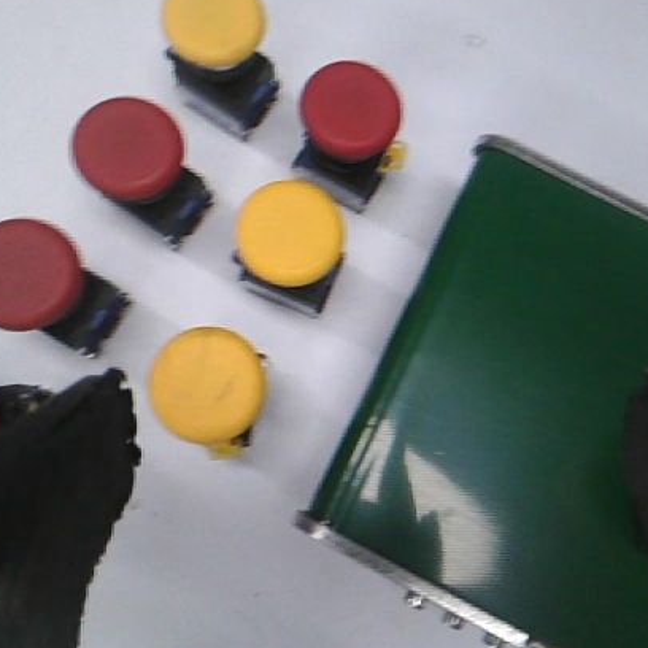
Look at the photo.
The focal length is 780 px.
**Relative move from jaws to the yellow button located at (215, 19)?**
left: 5.9 cm; up: 5.0 cm; forward: 20.5 cm

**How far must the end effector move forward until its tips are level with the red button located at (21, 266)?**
approximately 14.5 cm

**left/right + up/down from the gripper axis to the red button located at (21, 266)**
left: 11.7 cm; down: 2.4 cm

